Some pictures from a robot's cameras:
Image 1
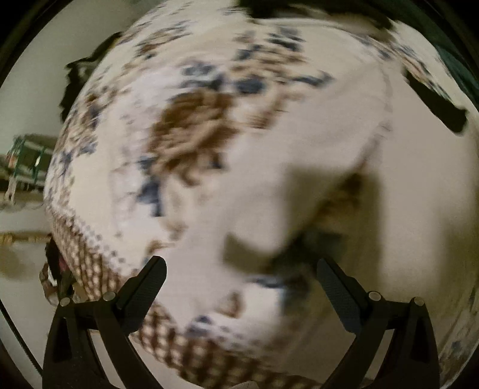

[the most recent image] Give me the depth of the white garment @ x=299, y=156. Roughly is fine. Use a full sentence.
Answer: The white garment @ x=299, y=156 appears at a camera distance of 7 inches.
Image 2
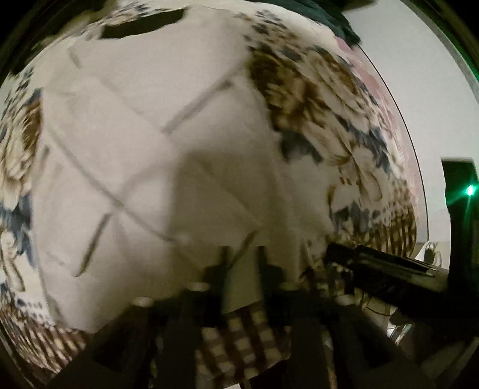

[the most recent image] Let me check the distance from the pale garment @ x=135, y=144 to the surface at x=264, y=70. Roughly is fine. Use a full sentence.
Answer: The actual distance between the pale garment @ x=135, y=144 and the surface at x=264, y=70 is close to 7 inches.
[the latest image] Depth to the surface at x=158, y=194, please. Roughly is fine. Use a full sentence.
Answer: In camera coordinates, the surface at x=158, y=194 has a depth of 6 inches.
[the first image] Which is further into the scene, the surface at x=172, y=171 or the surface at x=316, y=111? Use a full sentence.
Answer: Of the surface at x=172, y=171 and the surface at x=316, y=111, the more remote from the camera is the surface at x=172, y=171.
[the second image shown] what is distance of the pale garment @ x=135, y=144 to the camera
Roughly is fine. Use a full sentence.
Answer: The camera sees the pale garment @ x=135, y=144 at a depth of 6 inches.
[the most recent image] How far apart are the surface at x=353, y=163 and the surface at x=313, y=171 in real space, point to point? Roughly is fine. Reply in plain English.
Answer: Straight-line distance, the surface at x=353, y=163 to the surface at x=313, y=171: 3 inches.
